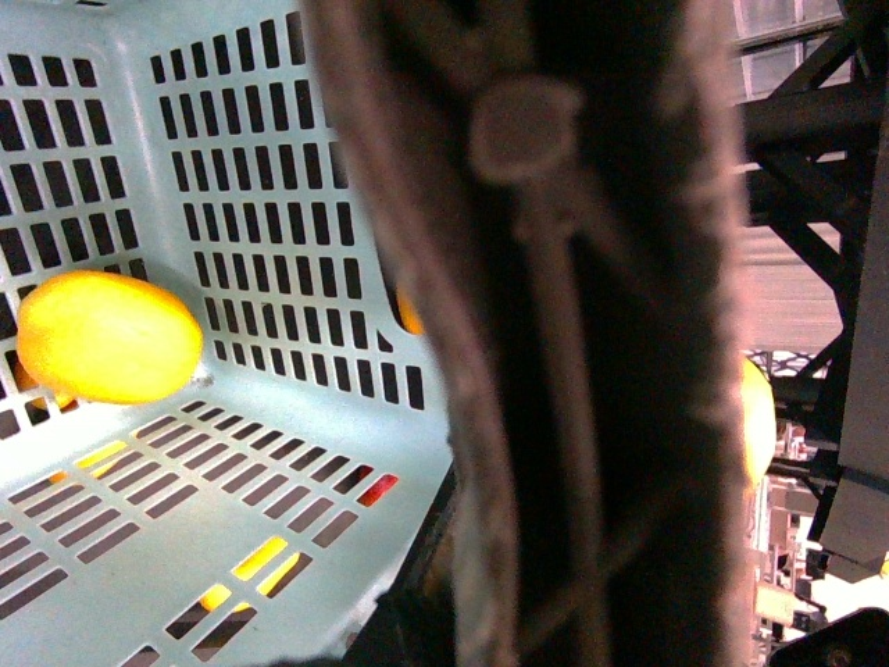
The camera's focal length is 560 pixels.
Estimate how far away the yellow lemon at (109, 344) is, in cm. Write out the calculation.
Physical size ≈ 6.2 cm
Opposite edges: (107, 273), (112, 403)
Size in pixels = √((112 - 107)² + (403 - 273)²) = 130 px
Depth = focal length × physical size / size in pixels = 560 × 6.2 / 130 = 26.7 cm
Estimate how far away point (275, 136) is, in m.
0.257
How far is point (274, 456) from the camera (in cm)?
27.8
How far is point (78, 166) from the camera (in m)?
0.269
